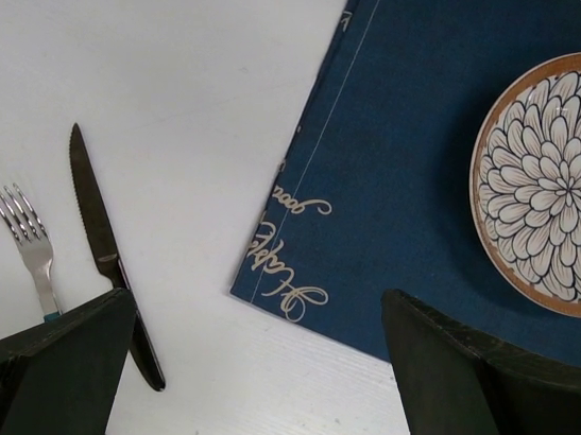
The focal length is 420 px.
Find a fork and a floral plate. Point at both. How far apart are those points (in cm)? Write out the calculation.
Fork: pixel (28, 229), depth ≈ 31.6 cm
Floral plate: pixel (540, 167), depth ≈ 34.1 cm
Gap across the image ≈ 41.3 cm
Depth gap = 34.1 - 31.6 = 2.5 cm
Distance = sqrt(gap across the image^2 + depth gap^2) = sqrt(41.3^2 + 2.5^2) = 41.4 cm
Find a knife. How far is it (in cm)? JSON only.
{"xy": [91, 206], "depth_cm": 31.9}
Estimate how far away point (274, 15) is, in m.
0.333
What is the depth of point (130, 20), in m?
0.324
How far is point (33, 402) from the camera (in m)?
0.089
